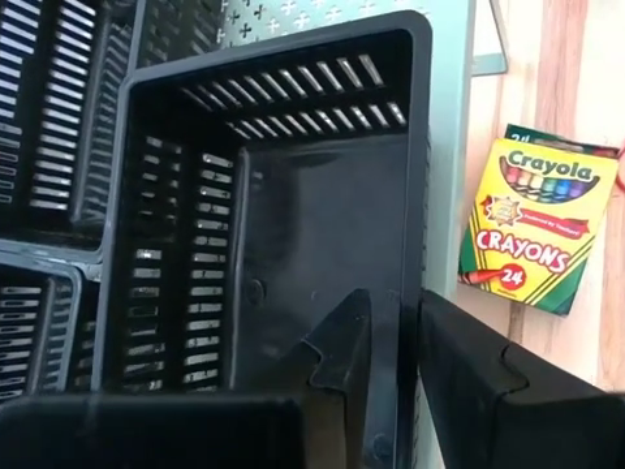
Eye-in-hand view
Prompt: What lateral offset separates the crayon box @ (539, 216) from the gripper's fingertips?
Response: Right: 101 mm

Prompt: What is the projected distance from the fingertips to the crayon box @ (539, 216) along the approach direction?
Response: 149 mm

